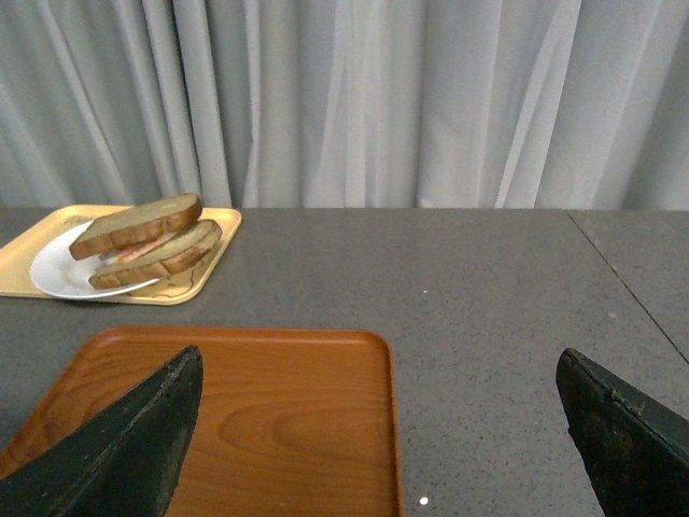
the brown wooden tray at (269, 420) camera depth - 36.1 centimetres
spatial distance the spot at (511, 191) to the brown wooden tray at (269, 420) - 49.8 centimetres
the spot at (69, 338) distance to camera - 45.4 centimetres
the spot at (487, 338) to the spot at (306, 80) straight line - 40.6 centimetres
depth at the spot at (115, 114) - 64.6 centimetres
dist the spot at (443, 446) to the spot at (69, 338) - 39.5 centimetres
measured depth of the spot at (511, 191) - 65.5 centimetres
